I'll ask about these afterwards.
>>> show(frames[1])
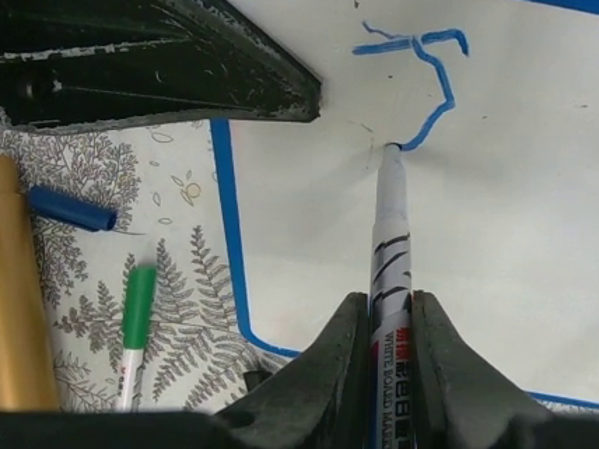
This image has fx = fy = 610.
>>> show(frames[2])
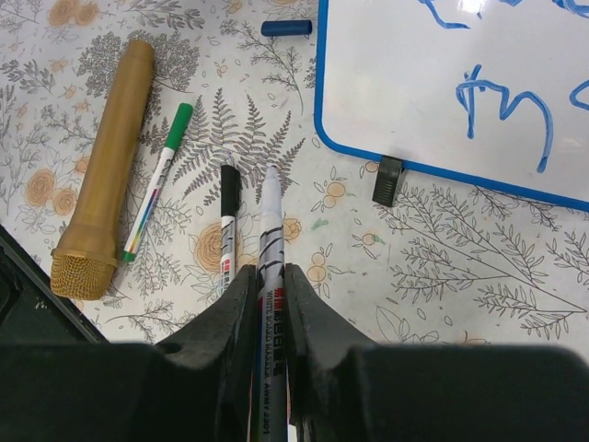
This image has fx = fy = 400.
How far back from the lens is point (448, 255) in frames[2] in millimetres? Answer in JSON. {"estimate_mm": 252}
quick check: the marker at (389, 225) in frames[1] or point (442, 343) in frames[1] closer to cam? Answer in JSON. {"estimate": "point (442, 343) in frames[1]"}
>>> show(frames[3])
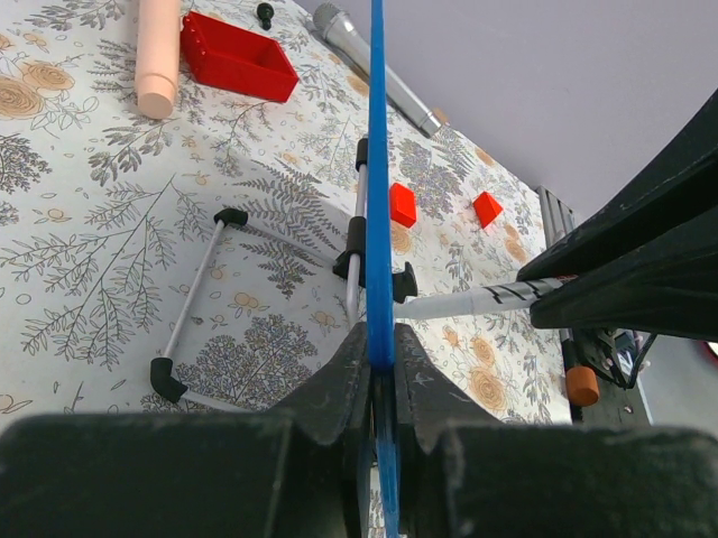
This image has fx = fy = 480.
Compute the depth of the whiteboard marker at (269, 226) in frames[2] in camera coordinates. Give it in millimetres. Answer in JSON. {"estimate_mm": 152}
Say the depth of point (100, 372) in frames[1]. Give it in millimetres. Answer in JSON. {"estimate_mm": 330}
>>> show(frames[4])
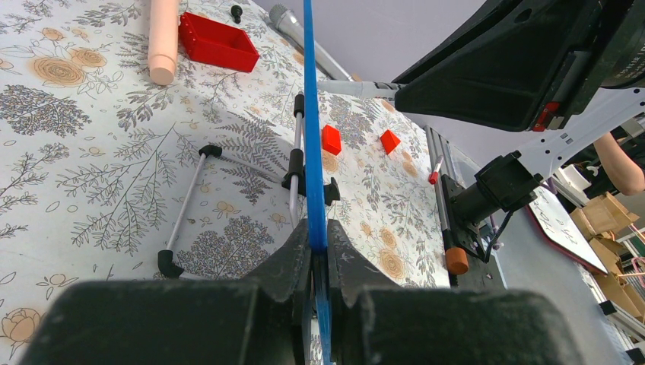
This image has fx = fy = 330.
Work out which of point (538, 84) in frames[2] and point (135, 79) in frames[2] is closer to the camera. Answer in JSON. {"estimate": "point (538, 84) in frames[2]"}
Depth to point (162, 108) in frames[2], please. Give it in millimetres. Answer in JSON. {"estimate_mm": 356}
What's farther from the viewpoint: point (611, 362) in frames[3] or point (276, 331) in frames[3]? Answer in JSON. {"estimate": "point (611, 362) in frames[3]"}
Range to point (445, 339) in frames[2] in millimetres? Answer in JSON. {"estimate_mm": 240}
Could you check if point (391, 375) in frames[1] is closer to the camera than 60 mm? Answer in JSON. {"estimate": false}
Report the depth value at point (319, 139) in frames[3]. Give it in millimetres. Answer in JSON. {"estimate_mm": 514}
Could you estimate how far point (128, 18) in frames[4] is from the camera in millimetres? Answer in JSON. {"estimate_mm": 419}
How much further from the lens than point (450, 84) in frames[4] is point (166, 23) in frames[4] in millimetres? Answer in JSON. {"estimate_mm": 210}
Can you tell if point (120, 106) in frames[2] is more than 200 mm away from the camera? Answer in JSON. {"estimate": true}
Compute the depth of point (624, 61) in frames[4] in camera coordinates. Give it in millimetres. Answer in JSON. {"estimate_mm": 175}
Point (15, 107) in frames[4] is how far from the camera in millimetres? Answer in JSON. {"estimate_mm": 263}
